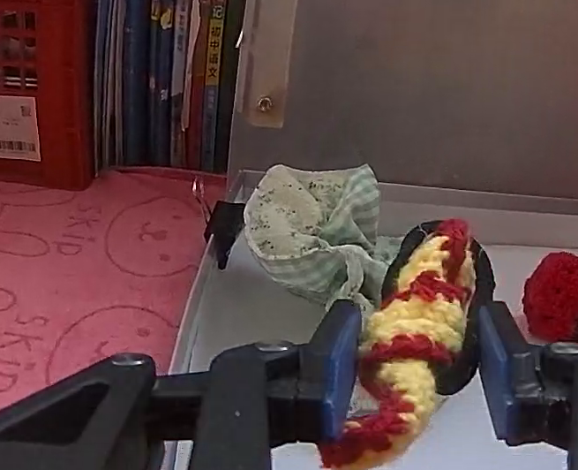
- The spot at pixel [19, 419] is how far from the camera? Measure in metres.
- 0.086 m
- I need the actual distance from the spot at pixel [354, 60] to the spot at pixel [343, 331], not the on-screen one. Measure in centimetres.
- 27.0 cm
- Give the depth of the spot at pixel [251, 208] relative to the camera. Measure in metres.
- 0.297 m
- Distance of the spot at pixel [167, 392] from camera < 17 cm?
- yes
